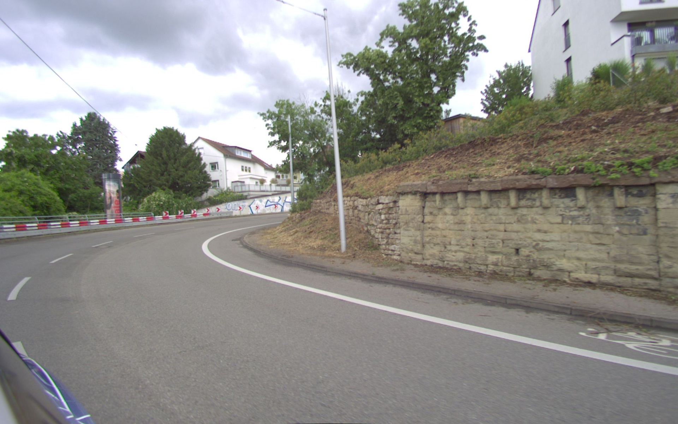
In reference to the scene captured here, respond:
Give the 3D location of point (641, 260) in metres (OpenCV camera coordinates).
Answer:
(5.57, 0.88, 6.38)

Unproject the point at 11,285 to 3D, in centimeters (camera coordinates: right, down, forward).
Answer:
(-725, 163, 793)

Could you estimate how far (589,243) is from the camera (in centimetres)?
694

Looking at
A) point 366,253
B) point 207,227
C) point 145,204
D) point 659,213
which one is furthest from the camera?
point 145,204

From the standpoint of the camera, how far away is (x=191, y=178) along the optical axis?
45733mm

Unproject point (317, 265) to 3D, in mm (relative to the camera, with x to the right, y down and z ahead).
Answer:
(-482, 1603, 10599)

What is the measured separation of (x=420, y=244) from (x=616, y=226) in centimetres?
419

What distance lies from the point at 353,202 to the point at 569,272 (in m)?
8.27

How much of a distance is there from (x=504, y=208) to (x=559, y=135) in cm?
309

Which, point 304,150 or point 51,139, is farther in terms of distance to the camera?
point 51,139

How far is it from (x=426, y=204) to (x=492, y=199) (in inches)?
73.2

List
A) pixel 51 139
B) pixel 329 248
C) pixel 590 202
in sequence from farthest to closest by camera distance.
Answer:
1. pixel 51 139
2. pixel 329 248
3. pixel 590 202

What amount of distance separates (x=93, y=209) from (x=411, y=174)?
56875 millimetres

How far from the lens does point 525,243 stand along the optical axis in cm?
772

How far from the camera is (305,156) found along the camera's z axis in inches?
1183

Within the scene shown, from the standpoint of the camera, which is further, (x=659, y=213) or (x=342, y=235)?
(x=342, y=235)

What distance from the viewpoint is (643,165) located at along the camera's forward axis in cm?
628

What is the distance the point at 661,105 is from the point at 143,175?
50.2 meters

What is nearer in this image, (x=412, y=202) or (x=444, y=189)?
(x=444, y=189)

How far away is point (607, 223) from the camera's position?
6789mm

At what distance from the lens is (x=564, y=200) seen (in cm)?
733

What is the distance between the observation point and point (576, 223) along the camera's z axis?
23.3 ft

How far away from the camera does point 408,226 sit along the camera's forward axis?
985 centimetres
